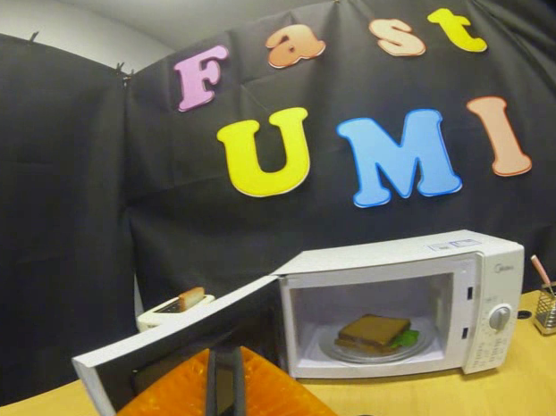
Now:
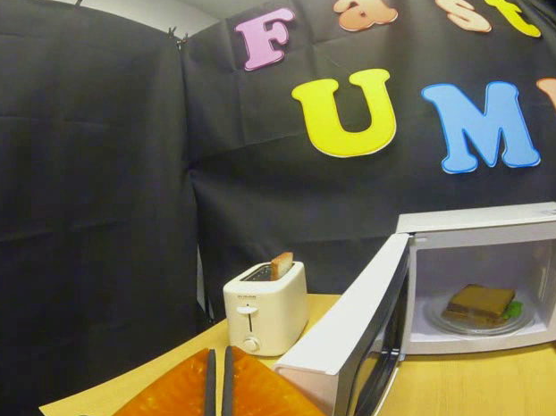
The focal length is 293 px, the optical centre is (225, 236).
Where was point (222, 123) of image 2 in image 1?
[155, 163]
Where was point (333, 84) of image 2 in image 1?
[255, 125]
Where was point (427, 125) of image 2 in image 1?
[341, 161]
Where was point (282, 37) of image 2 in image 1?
[214, 77]
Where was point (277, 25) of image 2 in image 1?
[211, 64]
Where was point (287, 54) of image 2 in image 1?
[217, 94]
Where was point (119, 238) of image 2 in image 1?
[60, 271]
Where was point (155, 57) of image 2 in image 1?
[101, 95]
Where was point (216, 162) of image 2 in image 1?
[150, 200]
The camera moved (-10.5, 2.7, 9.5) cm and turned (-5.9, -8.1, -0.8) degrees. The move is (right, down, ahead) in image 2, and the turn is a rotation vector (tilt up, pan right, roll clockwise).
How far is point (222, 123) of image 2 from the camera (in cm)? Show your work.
Same point in image 1: (155, 163)
Lens distortion: too large to triangulate
Depth ≈ 102.2 cm
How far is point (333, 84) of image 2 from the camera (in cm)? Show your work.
Same point in image 1: (255, 125)
Lens distortion: too large to triangulate
Depth ≈ 77.0 cm
